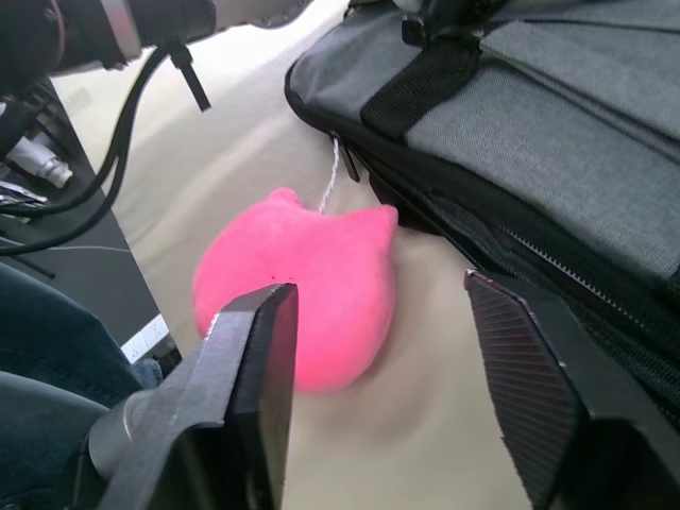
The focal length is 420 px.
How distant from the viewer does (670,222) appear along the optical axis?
127mm

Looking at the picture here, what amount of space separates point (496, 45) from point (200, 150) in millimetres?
224

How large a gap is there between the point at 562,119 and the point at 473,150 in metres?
0.035

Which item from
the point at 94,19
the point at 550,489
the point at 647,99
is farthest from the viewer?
the point at 94,19

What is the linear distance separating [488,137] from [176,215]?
0.215m

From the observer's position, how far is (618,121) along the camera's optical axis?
0.484 feet

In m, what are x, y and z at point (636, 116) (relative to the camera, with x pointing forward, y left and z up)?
(0.146, -0.106, 0.049)

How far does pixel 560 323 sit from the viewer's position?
0.227 ft

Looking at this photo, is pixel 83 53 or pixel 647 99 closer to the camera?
pixel 647 99

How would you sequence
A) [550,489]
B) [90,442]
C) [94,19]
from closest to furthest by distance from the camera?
[550,489] → [94,19] → [90,442]

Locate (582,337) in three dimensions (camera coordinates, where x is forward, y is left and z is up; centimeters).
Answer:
(6.7, -3.9, -1.4)

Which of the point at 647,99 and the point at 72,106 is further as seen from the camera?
the point at 72,106

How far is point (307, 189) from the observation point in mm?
259

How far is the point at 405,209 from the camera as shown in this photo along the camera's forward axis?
0.201 m

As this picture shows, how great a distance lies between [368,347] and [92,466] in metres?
0.292

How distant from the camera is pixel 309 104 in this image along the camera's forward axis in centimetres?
24.3

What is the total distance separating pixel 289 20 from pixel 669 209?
226mm

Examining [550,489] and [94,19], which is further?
[94,19]

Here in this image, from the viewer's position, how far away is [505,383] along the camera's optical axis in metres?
0.080

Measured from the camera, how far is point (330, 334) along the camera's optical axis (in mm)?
166

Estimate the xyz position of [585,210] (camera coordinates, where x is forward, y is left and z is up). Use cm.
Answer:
(13.9, -8.3, 1.4)

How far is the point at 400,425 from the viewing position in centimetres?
17.3

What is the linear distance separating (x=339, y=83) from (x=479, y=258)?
13.0 centimetres
